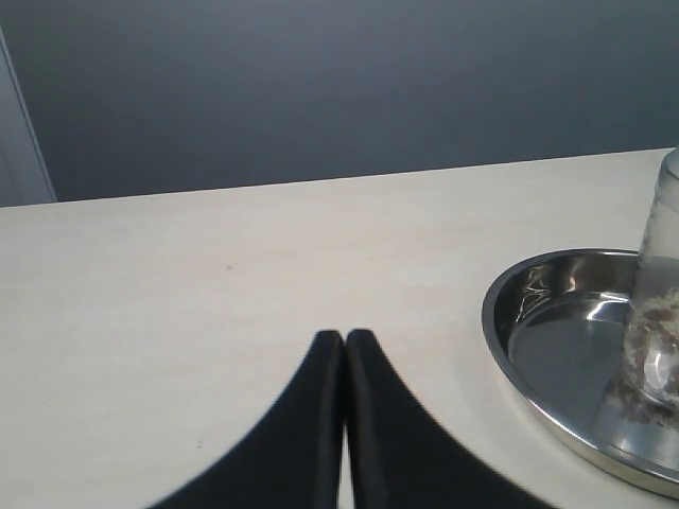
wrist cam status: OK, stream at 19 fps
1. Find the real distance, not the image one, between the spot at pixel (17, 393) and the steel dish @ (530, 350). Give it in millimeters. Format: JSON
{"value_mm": 377}
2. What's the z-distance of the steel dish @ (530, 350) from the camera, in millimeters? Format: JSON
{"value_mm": 396}
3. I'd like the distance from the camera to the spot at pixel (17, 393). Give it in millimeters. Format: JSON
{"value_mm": 378}
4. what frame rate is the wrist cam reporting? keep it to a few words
19 fps
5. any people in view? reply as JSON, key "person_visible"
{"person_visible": false}
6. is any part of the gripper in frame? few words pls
Yes, at the bottom edge.
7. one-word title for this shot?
Tabletop
